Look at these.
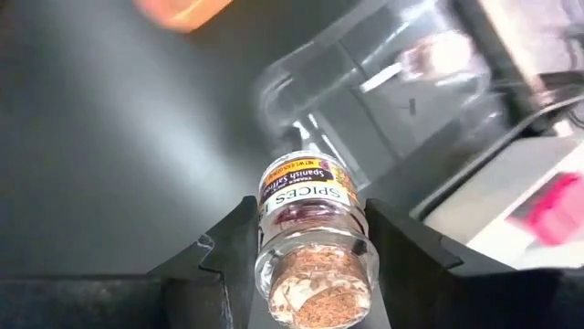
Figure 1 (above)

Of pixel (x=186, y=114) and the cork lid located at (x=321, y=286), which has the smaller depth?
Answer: The cork lid located at (x=321, y=286)
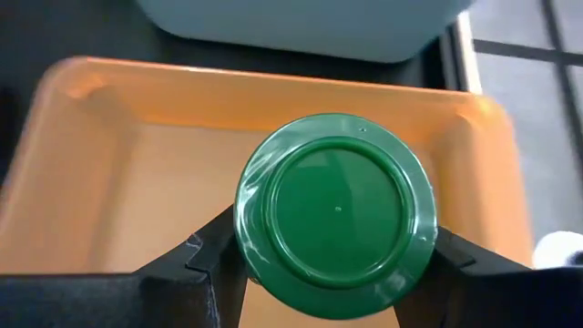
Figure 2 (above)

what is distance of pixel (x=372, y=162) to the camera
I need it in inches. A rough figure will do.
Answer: 3 inches
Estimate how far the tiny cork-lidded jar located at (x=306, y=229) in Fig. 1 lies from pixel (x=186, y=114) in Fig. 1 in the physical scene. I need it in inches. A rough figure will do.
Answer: 10 inches
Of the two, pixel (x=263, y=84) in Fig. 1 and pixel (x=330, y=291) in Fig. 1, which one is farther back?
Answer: Pixel (x=263, y=84) in Fig. 1
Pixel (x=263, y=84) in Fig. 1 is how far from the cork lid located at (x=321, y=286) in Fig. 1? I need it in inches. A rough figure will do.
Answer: 10 inches
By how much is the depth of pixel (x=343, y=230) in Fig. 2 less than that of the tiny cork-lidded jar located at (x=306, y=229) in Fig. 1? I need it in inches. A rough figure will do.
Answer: 1 inch
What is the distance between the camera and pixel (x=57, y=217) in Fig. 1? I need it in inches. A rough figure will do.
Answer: 12 inches
